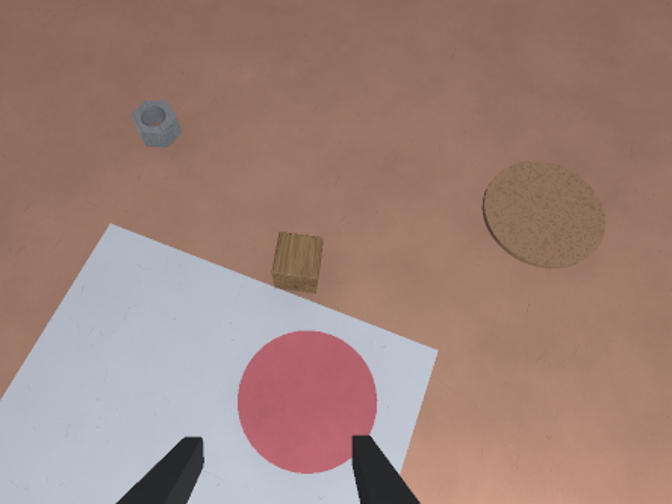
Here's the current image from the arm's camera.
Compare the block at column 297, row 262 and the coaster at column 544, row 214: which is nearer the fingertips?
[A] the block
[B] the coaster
A
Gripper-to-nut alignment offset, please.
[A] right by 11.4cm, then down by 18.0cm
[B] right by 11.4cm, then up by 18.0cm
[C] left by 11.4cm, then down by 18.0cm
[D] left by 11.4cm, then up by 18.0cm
D
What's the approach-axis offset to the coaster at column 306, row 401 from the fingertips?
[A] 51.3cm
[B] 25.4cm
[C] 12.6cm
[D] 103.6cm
C
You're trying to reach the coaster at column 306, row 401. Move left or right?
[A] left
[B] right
B
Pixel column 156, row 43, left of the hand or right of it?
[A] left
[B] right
A
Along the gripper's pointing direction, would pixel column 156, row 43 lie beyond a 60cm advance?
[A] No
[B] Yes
A
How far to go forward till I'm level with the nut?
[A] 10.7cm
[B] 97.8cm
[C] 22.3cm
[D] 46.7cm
C
